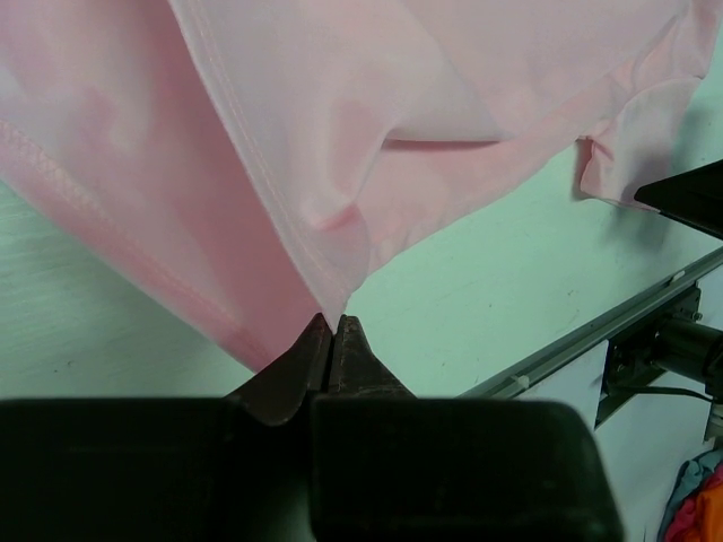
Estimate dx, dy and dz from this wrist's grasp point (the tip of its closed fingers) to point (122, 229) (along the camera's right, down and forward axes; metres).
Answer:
(-0.095, -0.037, 0.042)

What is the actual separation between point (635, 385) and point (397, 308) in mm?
398

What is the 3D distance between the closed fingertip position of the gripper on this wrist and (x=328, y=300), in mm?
84

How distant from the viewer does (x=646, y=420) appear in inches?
23.29

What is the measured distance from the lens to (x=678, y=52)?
40.4 cm

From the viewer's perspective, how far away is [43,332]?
0.189 metres

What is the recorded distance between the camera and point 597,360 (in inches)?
18.23

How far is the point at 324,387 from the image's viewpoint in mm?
90

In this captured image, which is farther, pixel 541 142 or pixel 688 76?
pixel 688 76

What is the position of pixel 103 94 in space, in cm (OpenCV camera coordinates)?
(-10.1, -7.3, 17.7)

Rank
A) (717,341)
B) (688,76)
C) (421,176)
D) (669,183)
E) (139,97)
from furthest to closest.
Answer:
(717,341) → (688,76) → (669,183) → (421,176) → (139,97)

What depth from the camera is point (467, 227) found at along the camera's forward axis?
12.35 inches

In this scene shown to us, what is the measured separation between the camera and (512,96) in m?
0.299

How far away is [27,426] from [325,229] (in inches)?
8.27

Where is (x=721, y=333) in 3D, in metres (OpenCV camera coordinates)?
(0.397, 0.063, 0.472)

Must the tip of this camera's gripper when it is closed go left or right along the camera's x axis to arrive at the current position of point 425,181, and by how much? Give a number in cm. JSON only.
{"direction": "right", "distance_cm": 5.1}

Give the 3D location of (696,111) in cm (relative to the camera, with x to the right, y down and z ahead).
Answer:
(35.7, -17.1, 45.6)

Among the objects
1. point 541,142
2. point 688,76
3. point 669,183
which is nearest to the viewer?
point 541,142

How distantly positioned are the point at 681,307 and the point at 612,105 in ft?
1.086

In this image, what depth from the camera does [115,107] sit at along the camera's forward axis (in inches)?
7.11

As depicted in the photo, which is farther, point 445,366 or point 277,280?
point 445,366

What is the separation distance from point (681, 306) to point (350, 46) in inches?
21.34

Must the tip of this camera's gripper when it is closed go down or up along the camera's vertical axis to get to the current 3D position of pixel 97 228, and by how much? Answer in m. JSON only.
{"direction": "up", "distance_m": 0.036}

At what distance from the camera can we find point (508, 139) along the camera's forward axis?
30.1 centimetres

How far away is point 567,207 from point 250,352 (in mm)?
293

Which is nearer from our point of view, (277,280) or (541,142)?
(277,280)

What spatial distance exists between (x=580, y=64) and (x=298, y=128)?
23.9 centimetres
